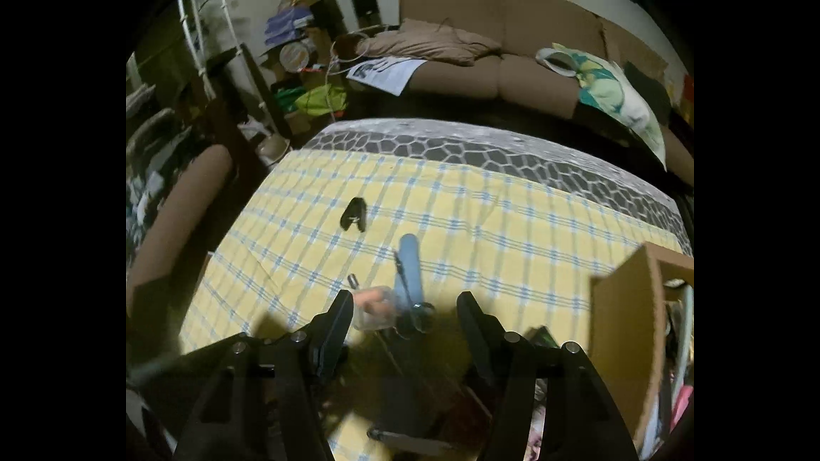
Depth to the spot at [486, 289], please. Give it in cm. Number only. 17.6
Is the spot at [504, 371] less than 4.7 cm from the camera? no
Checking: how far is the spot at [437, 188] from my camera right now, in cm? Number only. 24.5
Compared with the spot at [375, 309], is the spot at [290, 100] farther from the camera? yes
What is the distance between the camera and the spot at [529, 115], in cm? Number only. 59.6
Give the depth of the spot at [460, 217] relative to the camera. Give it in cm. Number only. 21.8
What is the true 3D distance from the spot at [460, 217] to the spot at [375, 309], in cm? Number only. 12.2
